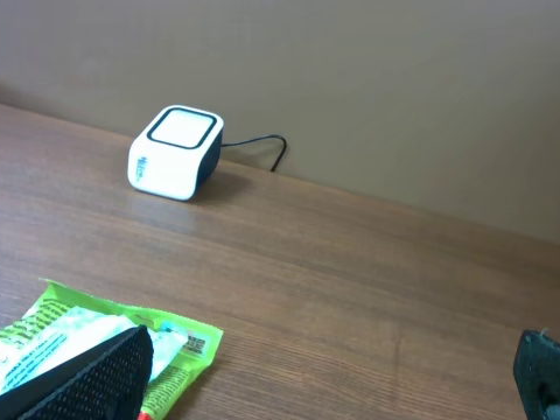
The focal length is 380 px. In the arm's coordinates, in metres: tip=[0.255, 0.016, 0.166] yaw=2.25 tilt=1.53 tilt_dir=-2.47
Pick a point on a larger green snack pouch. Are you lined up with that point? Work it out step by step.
Larger green snack pouch: pixel (65, 305)
Where the gripper would land, going straight down: below the image
Offset right in the image ≈ -0.166 m
Offset up in the image ≈ 0.142 m
Image right, in the arm's axes = (cos(yaw), sin(yaw)) = (cos(2.25), sin(2.25)) = (-0.628, 0.778)
Image up, in the arm's axes = (-sin(yaw), cos(yaw)) = (-0.778, -0.628)
Move = offset right × image right + offset up × image up = -0.166 × (-0.628, 0.778) + 0.142 × (-0.778, -0.628) = (-0.006, -0.218) m
Target = tip + move = (0.255, 0.016) + (-0.006, -0.218) = (0.249, -0.202) m
Length of the move = √((-0.006)² + (-0.218)²) = 0.218 m
Lined up (within 0.02 m)? 0.218 ≥ 0.02, so no
